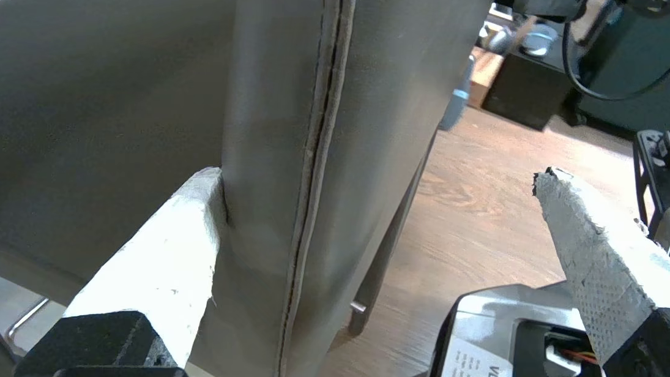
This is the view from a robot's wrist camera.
Q1. How far back from the lens is the point at (502, 259)?
A1. Measured from the camera, the point at (502, 259) is 1.05 m away.

Q2. How far back from the lens is the point at (480, 157)?
A2. Measured from the camera, the point at (480, 157) is 1.41 m away.

Q3. How far back from the lens is the point at (513, 168)?
A3. Measured from the camera, the point at (513, 168) is 1.40 m away.

Q4. How far back from the lens is the point at (505, 106)?
A4. Measured from the camera, the point at (505, 106) is 1.57 m away.

Q5. How far back from the lens is the point at (393, 351)?
A5. Measured from the camera, the point at (393, 351) is 0.80 m away.

Q6. How far back from the lens is the point at (478, 125)?
A6. Measured from the camera, the point at (478, 125) is 1.59 m away.

Q7. Is the point at (487, 174) less than 3 m out from the lens? (yes/no)
A7. Yes

Q8. The point at (502, 259) and the point at (513, 168): distance?
A8. The Euclidean distance from the point at (502, 259) to the point at (513, 168) measures 0.47 m.

